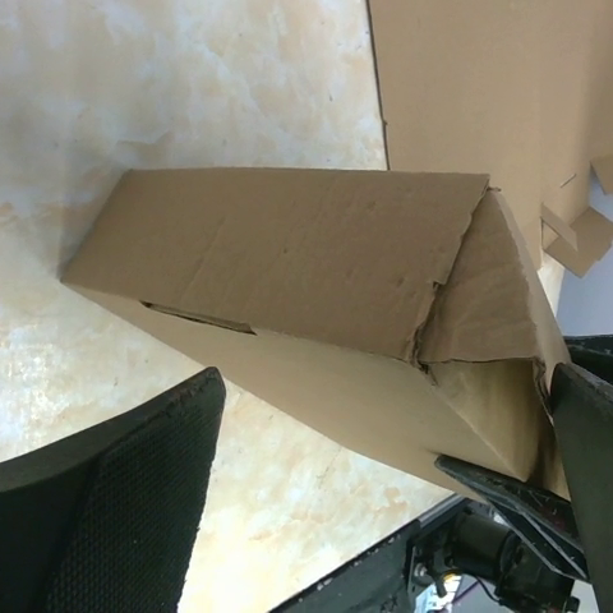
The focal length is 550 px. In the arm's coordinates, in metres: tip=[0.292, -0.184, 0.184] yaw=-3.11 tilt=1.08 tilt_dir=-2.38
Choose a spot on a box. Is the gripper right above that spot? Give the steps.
Box: pixel (333, 281)
Spot straight below the gripper: (347, 367)
Offset right in the image ≈ 0.007 m, after correcting for the viewing angle (in raw pixels, the point is left of the landing spot)
Offset up in the image ≈ 0.023 m
Image right, in the arm's axes = (cos(yaw), sin(yaw)) = (cos(-3.11), sin(-3.11)) = (-1.000, -0.032)
Image up, in the arm's axes = (-sin(yaw), cos(yaw)) = (0.032, -1.000)
Move = offset right · image right + offset up · image up = 0.007 · (-1.000, -0.032) + 0.023 · (0.032, -1.000) = (-0.006, -0.023) m
Target = tip + move = (0.292, -0.184) + (-0.006, -0.023) = (0.286, -0.207) m
Length of the move = √((-0.006)² + (-0.023)²) = 0.024 m
Lined up (within 0.02 m)? 0.024 ≥ 0.02, so no
